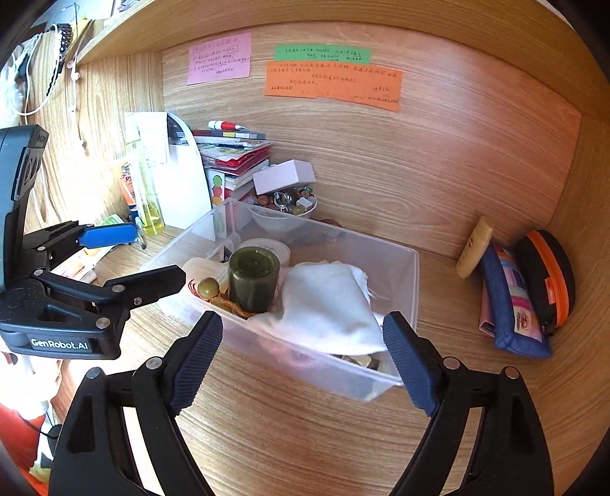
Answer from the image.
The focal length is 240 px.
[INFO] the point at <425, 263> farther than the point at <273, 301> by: 16.0 cm
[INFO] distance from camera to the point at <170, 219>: 38.2 cm
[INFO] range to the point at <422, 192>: 32.2 cm
